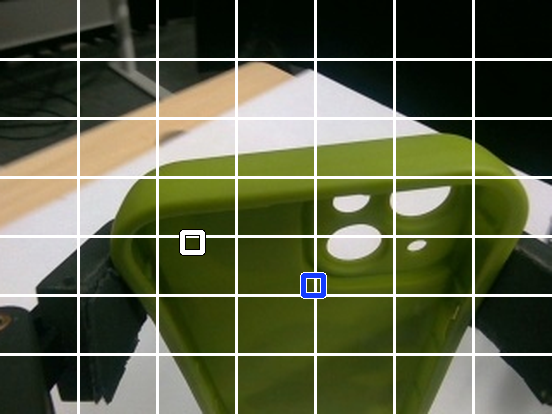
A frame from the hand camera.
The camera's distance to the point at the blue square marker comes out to nine centimetres.
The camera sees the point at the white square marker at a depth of eight centimetres.
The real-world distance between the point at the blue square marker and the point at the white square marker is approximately three centimetres.
